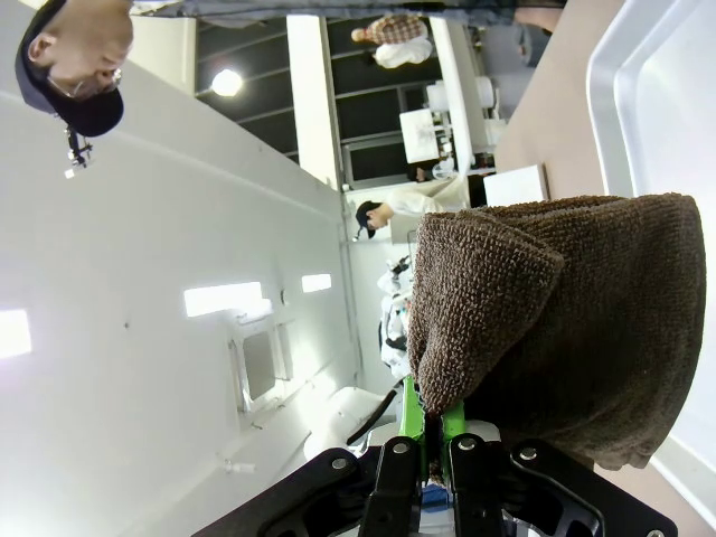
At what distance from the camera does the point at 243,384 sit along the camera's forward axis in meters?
2.932

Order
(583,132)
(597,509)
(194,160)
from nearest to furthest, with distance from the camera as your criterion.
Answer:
(597,509) → (583,132) → (194,160)

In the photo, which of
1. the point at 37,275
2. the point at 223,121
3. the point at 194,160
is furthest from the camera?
the point at 223,121

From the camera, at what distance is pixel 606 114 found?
310 mm

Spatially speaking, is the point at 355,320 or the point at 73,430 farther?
the point at 355,320

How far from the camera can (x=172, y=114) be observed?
240.0cm

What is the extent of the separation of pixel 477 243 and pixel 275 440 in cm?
353.6

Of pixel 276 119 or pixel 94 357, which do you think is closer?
pixel 94 357

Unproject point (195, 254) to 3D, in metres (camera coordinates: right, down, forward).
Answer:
(-1.051, -0.178, 2.600)

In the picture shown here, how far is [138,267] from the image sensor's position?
80.29 inches

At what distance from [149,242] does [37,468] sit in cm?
138.8

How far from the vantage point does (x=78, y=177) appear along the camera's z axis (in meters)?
1.636

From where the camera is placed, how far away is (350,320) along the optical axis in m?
5.848

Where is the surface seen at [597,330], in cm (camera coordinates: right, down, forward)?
(7.8, 1.6, 11.4)

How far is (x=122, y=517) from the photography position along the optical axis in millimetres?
1568

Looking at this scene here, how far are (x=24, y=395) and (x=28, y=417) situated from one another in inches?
3.70

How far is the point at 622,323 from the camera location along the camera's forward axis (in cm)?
11.3

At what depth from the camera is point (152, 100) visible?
218.9 cm

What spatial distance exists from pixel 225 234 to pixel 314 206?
225.5 centimetres

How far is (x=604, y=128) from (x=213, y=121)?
10.271ft

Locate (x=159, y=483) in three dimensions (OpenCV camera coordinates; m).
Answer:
(-1.063, 1.119, 1.890)

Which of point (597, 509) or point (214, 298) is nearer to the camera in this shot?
point (597, 509)

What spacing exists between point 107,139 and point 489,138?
1982 millimetres
